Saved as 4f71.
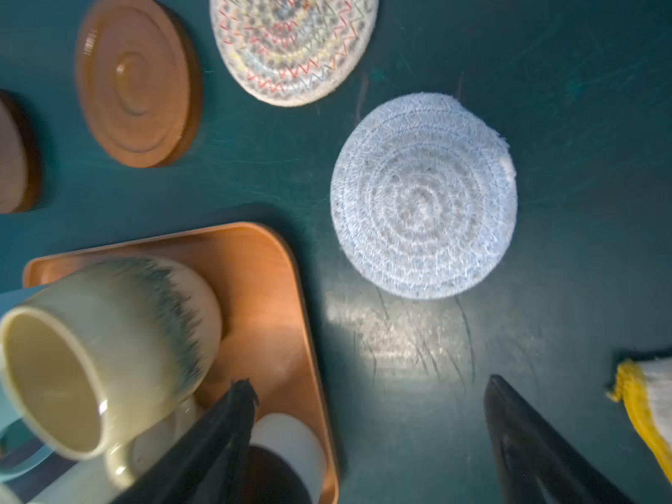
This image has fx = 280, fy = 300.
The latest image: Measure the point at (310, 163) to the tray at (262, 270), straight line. 80 mm
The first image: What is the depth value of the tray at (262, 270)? 210 mm
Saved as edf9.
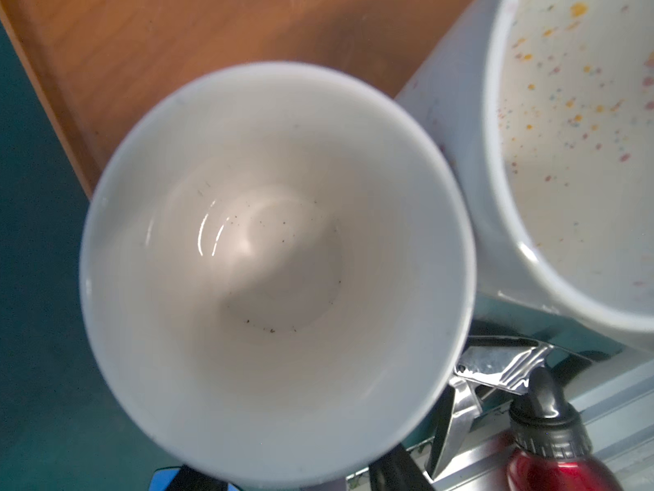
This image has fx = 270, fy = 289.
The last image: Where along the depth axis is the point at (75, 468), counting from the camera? 125 mm
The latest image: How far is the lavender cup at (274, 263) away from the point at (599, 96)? 130 mm
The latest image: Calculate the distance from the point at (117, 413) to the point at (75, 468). 37 mm
